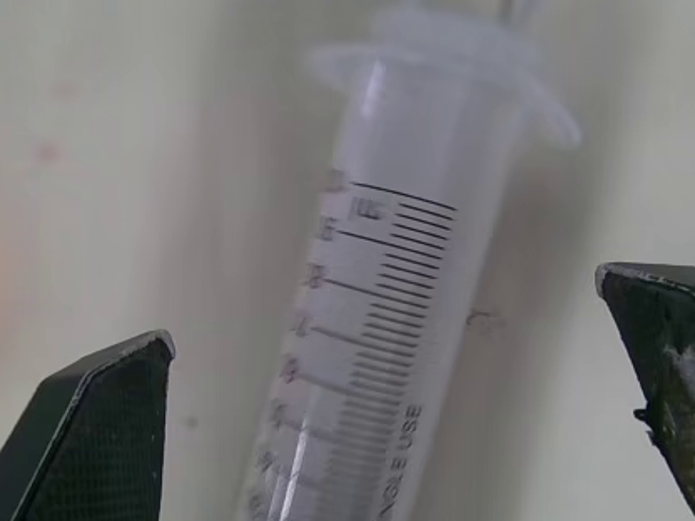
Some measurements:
Looking at this photo, what's the depth of the spot at (141, 189)?
(A) 34 cm (B) 16 cm (C) 74 cm (D) 160 cm
(B)

Which is further into the scene, the spot at (381, 191) or the spot at (134, 60)?
(A) the spot at (134, 60) (B) the spot at (381, 191)
(A)

What's the distance from my viewpoint to the spot at (181, 101)?
(A) 28 cm (B) 16 cm (C) 49 cm
(B)

Is it the case that the spot at (328, 314) is closer to the camera than the spot at (116, 269)?
(A) No (B) Yes
(B)

Find the distance between the spot at (121, 421) and the camera.
(A) 18 cm (B) 8 cm (C) 38 cm
(B)

Report the point-to-point distance between the spot at (328, 314) and the spot at (181, 101).
(A) 4 cm (B) 7 cm
(B)

Estimate, in the real 3D scene, the distance from the spot at (134, 60) to the spot at (116, 269).
(A) 3 cm (B) 8 cm (C) 5 cm (D) 2 cm
(C)

